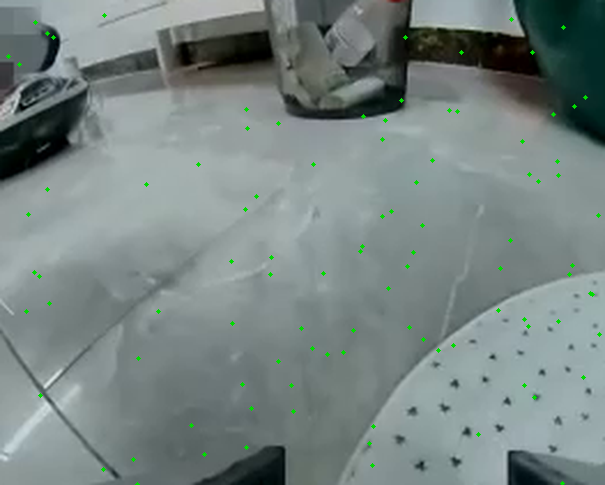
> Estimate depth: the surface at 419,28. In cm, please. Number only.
81.8
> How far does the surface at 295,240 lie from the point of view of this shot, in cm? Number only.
24.5
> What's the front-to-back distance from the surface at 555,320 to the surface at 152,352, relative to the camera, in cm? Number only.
3.5
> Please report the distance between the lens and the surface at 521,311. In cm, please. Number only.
15.9
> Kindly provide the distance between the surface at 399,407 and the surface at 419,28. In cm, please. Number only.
97.0
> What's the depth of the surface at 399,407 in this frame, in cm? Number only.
13.1
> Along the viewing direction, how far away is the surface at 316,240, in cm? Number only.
24.2
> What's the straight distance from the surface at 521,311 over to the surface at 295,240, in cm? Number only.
15.3
